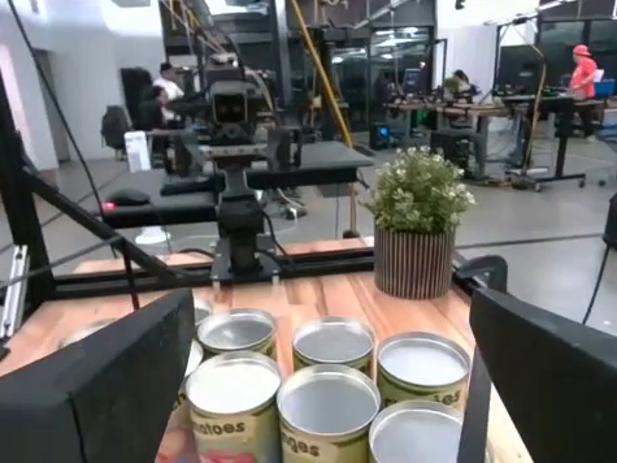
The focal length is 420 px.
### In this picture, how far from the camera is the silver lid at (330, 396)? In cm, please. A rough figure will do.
28 centimetres

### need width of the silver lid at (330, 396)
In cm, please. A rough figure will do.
7 centimetres

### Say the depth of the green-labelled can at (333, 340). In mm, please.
342 millimetres

